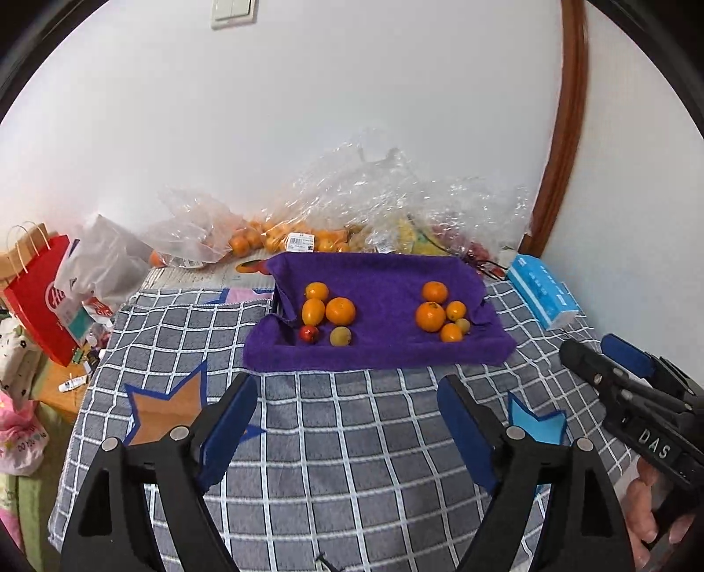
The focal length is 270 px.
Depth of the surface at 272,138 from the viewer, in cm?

roughly 44.0 cm

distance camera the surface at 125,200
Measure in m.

roughly 0.438 m

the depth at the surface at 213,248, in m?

roughly 0.378 m

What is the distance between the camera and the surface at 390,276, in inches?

roughly 18.6 in

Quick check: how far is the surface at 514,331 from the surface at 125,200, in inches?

roughly 33.7 in

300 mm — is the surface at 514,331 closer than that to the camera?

no

